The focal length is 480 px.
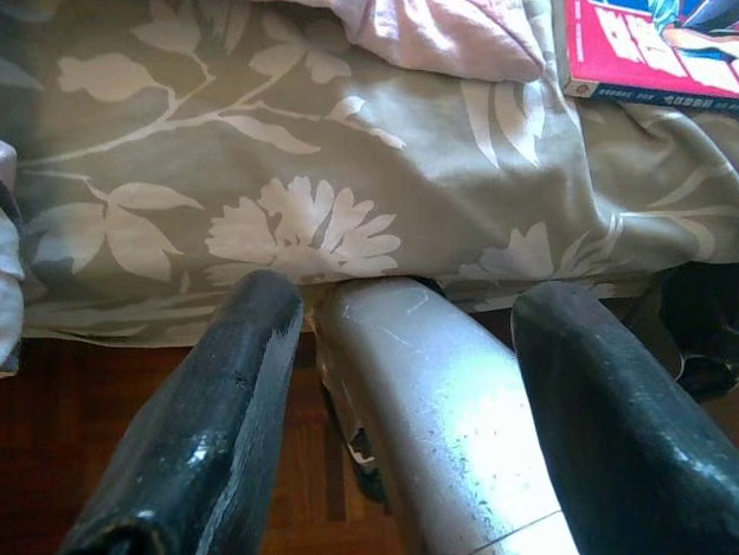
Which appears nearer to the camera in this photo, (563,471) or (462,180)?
(563,471)

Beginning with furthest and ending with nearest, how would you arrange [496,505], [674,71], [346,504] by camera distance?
1. [346,504]
2. [674,71]
3. [496,505]

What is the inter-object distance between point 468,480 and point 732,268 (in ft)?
1.123

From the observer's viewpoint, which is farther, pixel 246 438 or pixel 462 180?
pixel 462 180

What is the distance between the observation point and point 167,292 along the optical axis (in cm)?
27.4

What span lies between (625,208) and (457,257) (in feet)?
0.355

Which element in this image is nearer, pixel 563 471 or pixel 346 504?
pixel 563 471

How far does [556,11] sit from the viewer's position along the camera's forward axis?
0.269 metres

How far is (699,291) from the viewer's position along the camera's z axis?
40.0 cm

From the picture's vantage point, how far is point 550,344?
8.3cm

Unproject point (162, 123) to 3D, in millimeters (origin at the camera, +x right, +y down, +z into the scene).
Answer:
(-100, -74, 231)

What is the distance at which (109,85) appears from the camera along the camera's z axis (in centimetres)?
22.7

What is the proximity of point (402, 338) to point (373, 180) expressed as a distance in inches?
3.37

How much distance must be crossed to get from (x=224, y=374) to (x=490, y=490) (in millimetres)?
115

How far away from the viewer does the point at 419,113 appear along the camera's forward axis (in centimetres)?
25.3

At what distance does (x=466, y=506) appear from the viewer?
14.6 cm

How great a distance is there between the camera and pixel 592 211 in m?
0.277

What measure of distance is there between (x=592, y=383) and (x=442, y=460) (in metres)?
0.107

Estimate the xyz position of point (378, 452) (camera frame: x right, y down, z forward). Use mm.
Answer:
(4, 71, 194)

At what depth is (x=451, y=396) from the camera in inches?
7.34

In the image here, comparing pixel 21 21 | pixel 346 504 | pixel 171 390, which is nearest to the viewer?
pixel 171 390

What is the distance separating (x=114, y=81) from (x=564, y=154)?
235 mm

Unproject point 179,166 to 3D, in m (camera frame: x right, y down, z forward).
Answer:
(-0.094, -0.054, 0.235)
